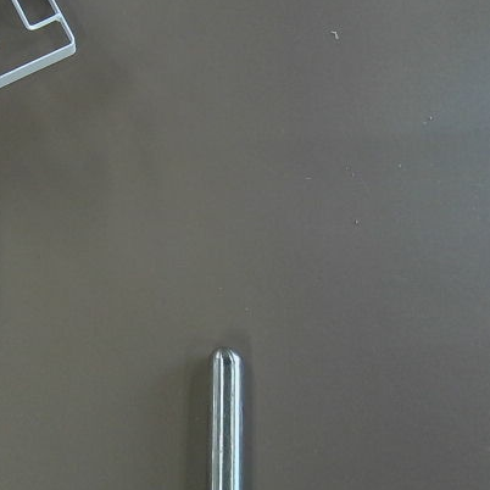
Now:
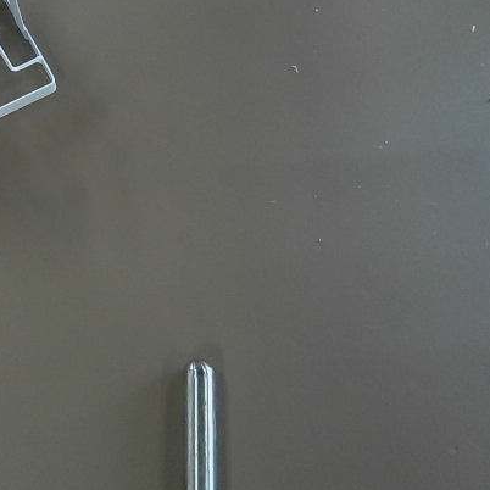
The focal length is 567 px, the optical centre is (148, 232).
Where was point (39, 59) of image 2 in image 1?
[58, 17]
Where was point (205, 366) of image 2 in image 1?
[232, 354]
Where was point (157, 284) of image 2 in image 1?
[182, 266]
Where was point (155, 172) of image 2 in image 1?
[182, 144]
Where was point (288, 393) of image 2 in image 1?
[319, 384]
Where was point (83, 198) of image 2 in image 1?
[104, 170]
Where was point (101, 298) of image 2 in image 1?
[122, 279]
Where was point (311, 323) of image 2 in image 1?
[345, 311]
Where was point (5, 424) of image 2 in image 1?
[18, 411]
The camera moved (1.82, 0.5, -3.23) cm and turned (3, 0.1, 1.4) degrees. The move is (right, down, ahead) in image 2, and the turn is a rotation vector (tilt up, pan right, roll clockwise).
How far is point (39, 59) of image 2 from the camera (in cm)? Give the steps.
Same point in image 1: (58, 17)
Lens distortion: small
Corrected for the turn = (58, 17) rotated by (-3, -0.1, -1.4) degrees = (54, 52)
Shift in x = 54 - 39 = 15 px
Pixels from centre = 54 - 148 = -94 px
Depth = (focal length · move right - pixels from centre · move ahead) / shift = (567 · 1.82 - (-94) · (-3.23)) / 15 = (1031.94 - 303.62) / 15 = 728.32 / 15 = 48.6 cm
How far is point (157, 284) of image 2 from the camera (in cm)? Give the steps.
Same point in image 1: (182, 266)
Lens distortion: small
Corrected for the turn = (182, 266) rotated by (-3, -0.1, -1.4) degrees = (182, 295)
Shift in x = 182 - 157 = 25 px
Pixels from centre = 182 - 148 = 34 px
Depth = (focal length · move right - pixels from centre · move ahead) / shift = (567 · 1.82 - 34 · (-3.23)) / 25 = (1031.94 - (-109.82)) / 25 = 1141.76 / 25 = 45.7 cm
